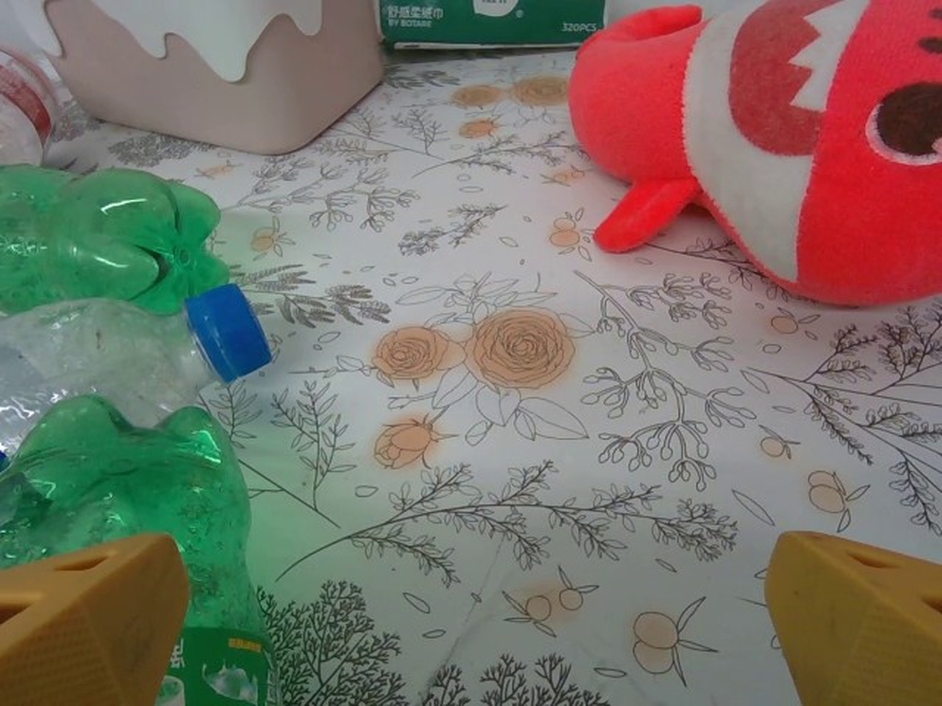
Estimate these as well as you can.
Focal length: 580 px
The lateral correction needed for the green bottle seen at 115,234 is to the left.
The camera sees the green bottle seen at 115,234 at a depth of twenty centimetres.
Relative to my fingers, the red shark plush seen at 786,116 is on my right.
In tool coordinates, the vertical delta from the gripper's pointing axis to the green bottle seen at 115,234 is two centimetres up.
